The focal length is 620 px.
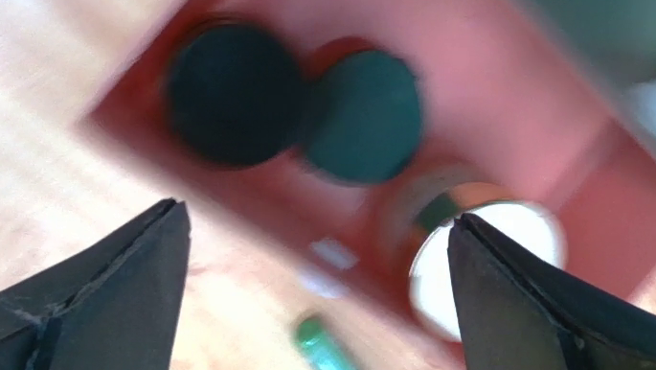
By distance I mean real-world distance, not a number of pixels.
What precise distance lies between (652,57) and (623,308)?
0.068m

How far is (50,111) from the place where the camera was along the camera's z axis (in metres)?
0.265

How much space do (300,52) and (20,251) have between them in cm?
16.3

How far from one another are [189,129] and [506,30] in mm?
128

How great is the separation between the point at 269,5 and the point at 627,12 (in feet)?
0.405

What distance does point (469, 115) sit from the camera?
0.246 meters

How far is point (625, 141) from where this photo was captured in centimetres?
25.7

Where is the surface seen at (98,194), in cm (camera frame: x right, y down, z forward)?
(-10.5, 0.4, 28.2)

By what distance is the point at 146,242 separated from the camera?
0.381 ft

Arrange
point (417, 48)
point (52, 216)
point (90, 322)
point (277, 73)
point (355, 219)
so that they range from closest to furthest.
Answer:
point (90, 322) → point (277, 73) → point (417, 48) → point (355, 219) → point (52, 216)

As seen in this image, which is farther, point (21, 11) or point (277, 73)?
point (21, 11)

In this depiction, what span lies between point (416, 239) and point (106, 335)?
13.4 cm

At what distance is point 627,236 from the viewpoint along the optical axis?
0.788 ft

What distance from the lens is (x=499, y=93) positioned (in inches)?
9.68

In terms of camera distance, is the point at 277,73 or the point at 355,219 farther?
the point at 355,219

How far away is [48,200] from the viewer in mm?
277

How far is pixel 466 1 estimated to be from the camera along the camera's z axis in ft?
0.752

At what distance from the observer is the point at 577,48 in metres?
0.152

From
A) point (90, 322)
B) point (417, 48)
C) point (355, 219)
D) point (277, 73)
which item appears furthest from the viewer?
point (355, 219)

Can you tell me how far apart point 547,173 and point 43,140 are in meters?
0.220

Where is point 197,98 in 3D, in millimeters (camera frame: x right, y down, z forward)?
(-40, -27, 189)

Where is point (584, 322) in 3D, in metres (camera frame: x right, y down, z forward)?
(0.033, 0.017, 0.080)

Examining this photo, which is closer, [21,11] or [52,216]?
[21,11]
